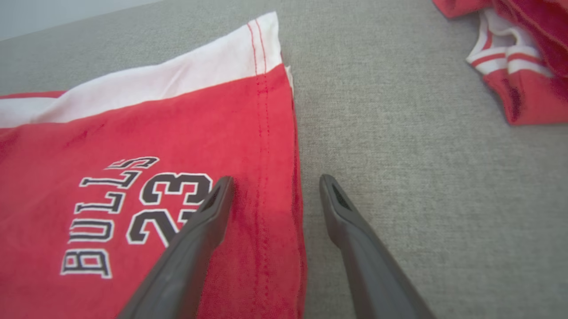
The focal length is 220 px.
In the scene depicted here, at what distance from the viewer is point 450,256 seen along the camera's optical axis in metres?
0.091

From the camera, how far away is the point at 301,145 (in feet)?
0.401

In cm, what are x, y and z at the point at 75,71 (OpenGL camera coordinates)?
(-20.0, 10.1, -19.8)

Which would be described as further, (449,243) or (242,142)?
(242,142)

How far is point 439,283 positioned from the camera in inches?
3.44

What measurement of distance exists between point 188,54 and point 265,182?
96 mm

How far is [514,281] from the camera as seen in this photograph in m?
0.084

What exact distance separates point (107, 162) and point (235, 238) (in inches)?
3.66

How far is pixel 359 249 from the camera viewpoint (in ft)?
0.229

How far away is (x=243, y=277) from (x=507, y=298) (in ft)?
0.353

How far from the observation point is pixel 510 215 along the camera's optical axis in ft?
0.305

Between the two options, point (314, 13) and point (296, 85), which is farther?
point (314, 13)

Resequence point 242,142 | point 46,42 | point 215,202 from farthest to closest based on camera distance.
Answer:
point 46,42 → point 242,142 → point 215,202

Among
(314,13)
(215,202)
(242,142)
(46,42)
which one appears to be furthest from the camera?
(46,42)

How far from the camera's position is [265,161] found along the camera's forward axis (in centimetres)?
11.6

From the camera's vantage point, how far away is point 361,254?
68mm

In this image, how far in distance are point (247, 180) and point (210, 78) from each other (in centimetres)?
7.3

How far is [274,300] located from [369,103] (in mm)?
116

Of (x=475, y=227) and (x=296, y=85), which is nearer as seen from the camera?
(x=475, y=227)

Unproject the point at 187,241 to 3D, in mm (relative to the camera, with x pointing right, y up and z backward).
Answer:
(-32, -21, -72)

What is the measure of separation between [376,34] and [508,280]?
163 millimetres

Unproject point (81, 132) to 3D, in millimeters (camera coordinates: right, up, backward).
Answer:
(-132, 29, -137)

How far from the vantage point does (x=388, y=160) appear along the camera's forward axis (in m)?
0.112
